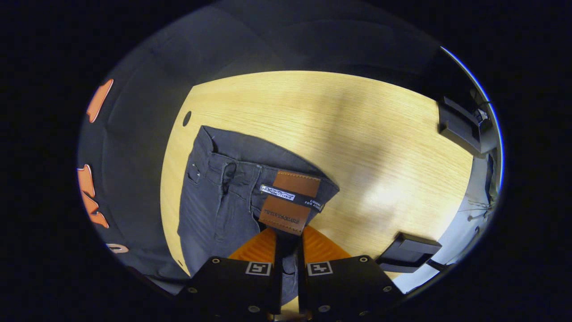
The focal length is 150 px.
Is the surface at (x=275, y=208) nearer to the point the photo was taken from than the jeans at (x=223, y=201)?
yes
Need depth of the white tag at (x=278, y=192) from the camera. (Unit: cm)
12.8 centimetres
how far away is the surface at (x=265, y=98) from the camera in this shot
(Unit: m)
0.220 metres
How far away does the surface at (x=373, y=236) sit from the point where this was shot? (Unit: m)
0.123 metres
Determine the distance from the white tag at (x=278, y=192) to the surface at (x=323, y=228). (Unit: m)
0.081 metres
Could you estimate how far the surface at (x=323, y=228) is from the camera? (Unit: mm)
152 millimetres
